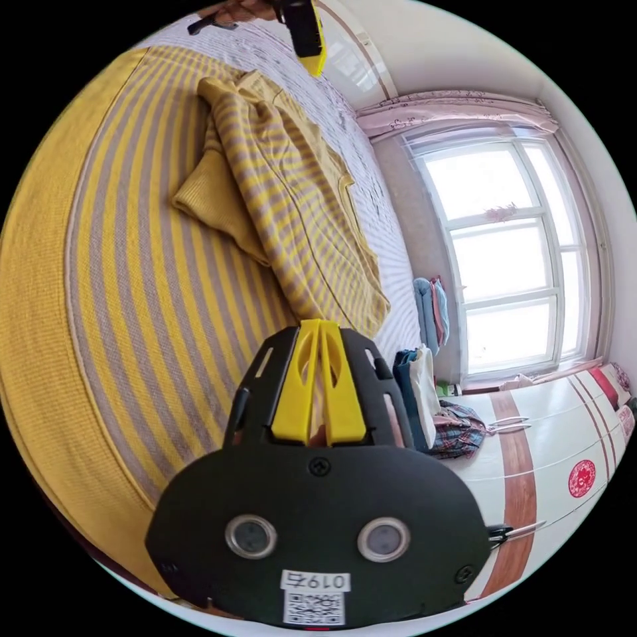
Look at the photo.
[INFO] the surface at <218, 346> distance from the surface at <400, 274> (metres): 1.085
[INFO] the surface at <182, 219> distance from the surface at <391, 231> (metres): 1.159
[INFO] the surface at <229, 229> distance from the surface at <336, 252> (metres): 0.223
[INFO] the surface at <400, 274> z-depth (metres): 1.021
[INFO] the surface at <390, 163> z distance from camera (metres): 1.583
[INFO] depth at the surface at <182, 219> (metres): 0.117
